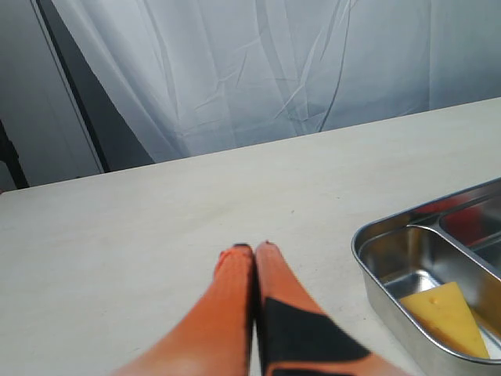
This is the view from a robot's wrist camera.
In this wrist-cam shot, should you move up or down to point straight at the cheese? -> Down
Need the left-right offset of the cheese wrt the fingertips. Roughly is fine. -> Right 14 cm
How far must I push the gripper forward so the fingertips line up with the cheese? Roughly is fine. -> 13 cm
